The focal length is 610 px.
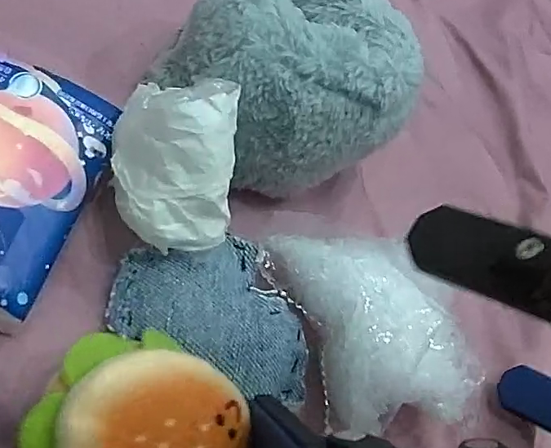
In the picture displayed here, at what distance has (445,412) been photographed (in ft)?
0.60

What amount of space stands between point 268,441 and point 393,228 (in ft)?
0.44

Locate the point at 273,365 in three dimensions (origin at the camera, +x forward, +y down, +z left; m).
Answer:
(0.156, 0.036, 0.000)

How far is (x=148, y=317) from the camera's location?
150 millimetres

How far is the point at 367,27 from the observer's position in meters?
0.18

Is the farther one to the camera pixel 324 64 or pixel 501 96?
pixel 501 96

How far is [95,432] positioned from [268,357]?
0.06m

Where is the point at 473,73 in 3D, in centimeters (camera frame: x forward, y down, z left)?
(33.7, -8.7, -11.9)

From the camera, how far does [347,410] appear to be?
16.1cm

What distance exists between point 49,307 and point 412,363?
105 mm

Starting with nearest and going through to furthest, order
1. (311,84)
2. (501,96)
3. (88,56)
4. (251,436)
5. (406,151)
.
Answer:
(251,436), (311,84), (88,56), (406,151), (501,96)

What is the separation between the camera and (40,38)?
18.5 centimetres

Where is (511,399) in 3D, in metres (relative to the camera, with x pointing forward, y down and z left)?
(0.210, 0.062, -0.091)

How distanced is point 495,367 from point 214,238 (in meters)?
0.15

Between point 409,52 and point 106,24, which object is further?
point 106,24

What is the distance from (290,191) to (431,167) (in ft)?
0.32

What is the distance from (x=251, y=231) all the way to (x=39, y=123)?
7.5 centimetres

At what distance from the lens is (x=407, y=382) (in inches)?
6.76

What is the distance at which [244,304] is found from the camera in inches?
6.34

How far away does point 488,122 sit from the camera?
31.9 centimetres

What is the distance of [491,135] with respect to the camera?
31.4cm

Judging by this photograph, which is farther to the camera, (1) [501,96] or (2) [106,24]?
(1) [501,96]

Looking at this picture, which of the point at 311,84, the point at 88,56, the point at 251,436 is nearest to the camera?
the point at 251,436
